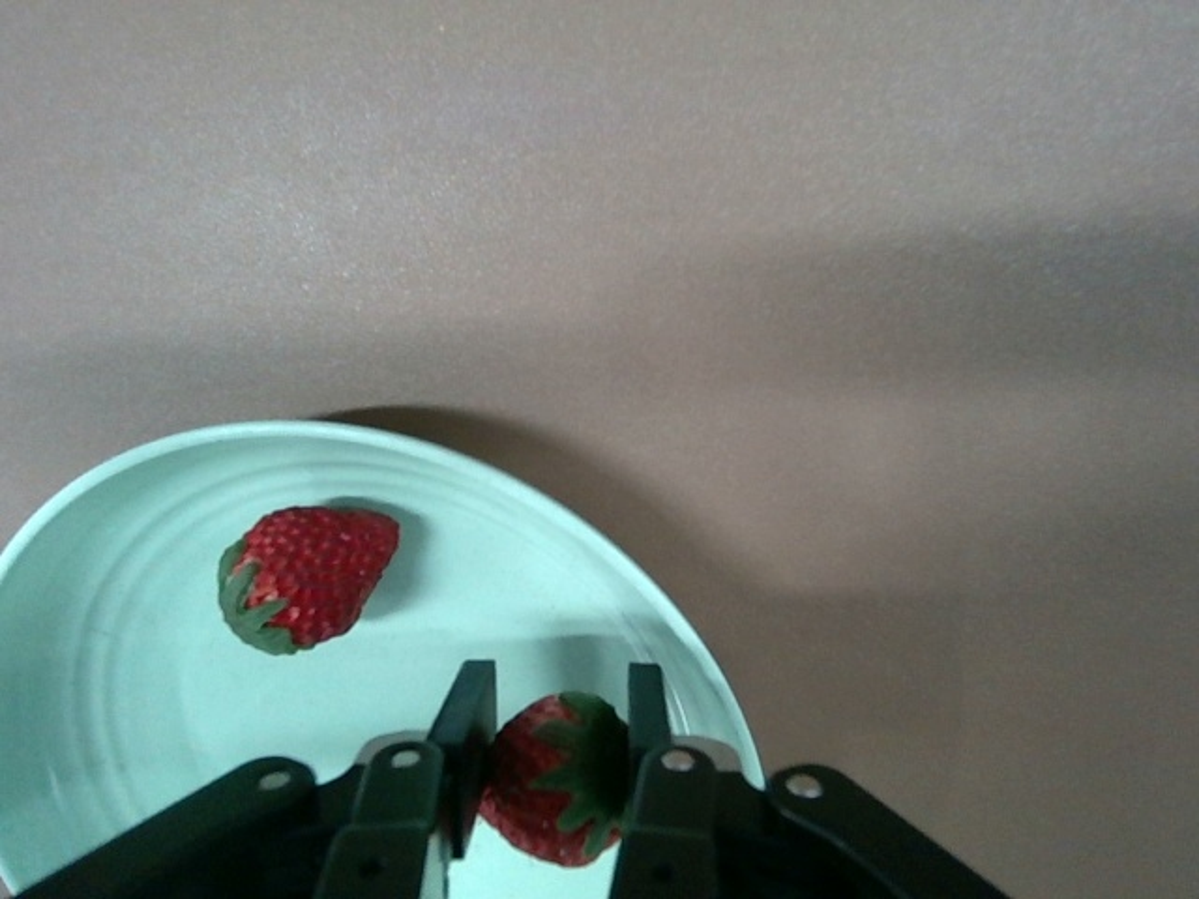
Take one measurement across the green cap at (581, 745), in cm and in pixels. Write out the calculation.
Actual size ~ 2.5 cm
Edges: (579, 826), (583, 693)
Size in pixels = sqrt((583 - 579)**2 + (826 - 693)**2) = 133 px
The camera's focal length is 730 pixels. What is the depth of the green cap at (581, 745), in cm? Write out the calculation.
Distance = focal length * actual size / size in pixels = 730 * 2.5 / 133 = 13.7 cm
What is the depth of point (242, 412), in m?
0.17
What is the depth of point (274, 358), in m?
0.17
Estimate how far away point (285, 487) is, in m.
0.17
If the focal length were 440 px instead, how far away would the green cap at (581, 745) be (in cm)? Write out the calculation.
Distance = focal length * actual size / size in pixels = 440 * 2.5 / 133 = 8.3 cm
